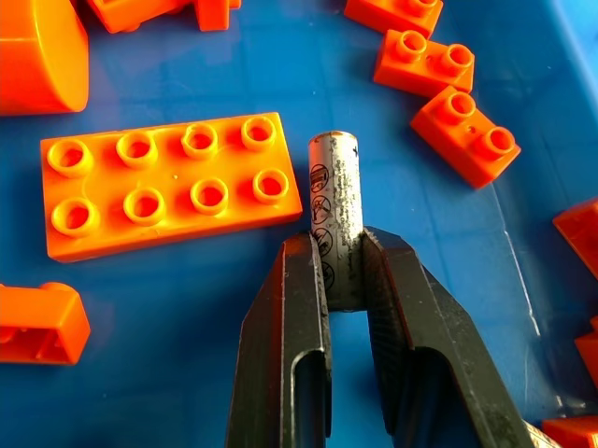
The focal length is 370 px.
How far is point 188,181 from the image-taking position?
94 mm

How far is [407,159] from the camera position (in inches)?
4.62

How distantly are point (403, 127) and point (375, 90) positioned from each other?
0.054ft

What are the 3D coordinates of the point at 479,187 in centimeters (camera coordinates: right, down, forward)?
(5.9, -1.1, 11.7)

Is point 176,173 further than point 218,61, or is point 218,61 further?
point 218,61

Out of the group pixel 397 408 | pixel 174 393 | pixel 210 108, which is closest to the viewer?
pixel 397 408

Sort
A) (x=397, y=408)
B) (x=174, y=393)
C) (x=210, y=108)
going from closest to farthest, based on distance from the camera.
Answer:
(x=397, y=408) < (x=174, y=393) < (x=210, y=108)

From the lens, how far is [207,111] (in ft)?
0.368

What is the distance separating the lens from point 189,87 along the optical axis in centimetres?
11.4

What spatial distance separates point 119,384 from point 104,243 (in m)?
0.034

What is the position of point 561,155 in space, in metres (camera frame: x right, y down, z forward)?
(0.090, -0.023, 0.123)

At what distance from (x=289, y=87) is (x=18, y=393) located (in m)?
0.110

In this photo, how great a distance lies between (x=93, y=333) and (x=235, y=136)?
6.1cm

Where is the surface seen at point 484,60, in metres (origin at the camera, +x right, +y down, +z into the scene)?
(0.068, -0.059, 0.131)

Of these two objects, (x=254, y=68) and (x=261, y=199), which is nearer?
(x=261, y=199)

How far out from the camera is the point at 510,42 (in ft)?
0.432

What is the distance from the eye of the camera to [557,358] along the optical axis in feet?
0.342

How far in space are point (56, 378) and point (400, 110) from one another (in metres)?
0.124

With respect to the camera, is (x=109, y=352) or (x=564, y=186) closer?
(x=109, y=352)

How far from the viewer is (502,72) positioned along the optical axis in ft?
0.425

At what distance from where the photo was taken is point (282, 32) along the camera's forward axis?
12.7cm

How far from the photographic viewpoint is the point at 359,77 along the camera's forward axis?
12.5 cm
